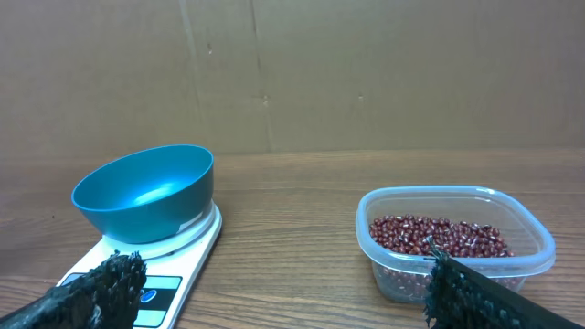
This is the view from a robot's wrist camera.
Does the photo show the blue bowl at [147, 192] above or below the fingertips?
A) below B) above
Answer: B) above
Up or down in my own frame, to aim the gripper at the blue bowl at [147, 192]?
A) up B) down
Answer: B) down
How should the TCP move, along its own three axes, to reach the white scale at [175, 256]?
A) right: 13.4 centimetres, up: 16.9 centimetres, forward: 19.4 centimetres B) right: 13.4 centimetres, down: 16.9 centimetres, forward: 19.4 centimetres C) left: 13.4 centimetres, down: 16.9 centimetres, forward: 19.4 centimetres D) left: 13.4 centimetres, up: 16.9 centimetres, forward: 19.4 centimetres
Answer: C) left: 13.4 centimetres, down: 16.9 centimetres, forward: 19.4 centimetres
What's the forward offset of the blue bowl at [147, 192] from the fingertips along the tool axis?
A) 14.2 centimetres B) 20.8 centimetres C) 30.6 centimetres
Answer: C) 30.6 centimetres
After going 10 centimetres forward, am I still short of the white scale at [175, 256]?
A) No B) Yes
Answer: B) Yes
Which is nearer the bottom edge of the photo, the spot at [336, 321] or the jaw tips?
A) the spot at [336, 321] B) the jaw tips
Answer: A) the spot at [336, 321]
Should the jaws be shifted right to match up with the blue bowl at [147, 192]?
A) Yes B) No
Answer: B) No
